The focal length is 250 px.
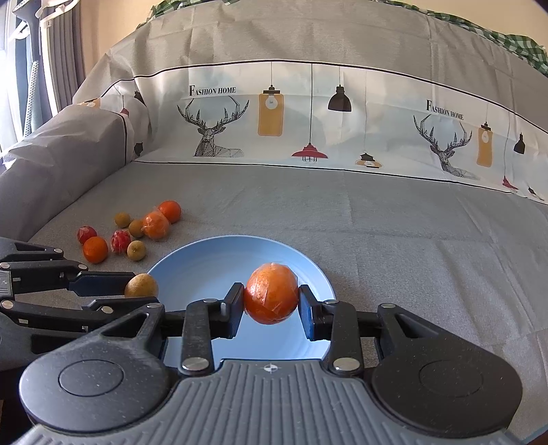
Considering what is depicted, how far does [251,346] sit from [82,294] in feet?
0.495

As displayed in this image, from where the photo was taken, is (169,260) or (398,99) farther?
(398,99)

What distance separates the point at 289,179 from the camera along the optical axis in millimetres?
478

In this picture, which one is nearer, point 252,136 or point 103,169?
point 103,169

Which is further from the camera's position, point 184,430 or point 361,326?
point 361,326

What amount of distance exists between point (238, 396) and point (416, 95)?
0.695 metres

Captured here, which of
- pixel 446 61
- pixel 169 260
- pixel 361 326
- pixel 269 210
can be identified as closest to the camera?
pixel 361 326

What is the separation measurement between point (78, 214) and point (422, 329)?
497mm

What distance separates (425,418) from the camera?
1.35 inches

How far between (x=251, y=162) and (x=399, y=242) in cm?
35.0

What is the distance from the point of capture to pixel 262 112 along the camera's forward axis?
58.0 centimetres

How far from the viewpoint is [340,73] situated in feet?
1.691

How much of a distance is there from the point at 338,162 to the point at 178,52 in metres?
0.506

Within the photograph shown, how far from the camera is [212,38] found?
50.9 cm

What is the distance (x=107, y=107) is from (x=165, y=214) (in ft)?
1.332

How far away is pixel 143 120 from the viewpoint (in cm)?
57.5

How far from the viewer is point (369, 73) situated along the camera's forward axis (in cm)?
50.3

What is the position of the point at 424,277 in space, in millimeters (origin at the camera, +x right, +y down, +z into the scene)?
(192, 58, 278)

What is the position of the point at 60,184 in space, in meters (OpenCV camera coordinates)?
(-0.378, -0.083, 0.341)

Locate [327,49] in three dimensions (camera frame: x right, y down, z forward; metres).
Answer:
(0.135, -0.435, 0.494)

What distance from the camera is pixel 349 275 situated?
0.951 feet

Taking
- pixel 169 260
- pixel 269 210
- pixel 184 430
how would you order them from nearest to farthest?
pixel 184 430
pixel 169 260
pixel 269 210

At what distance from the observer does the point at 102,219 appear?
0.375 metres
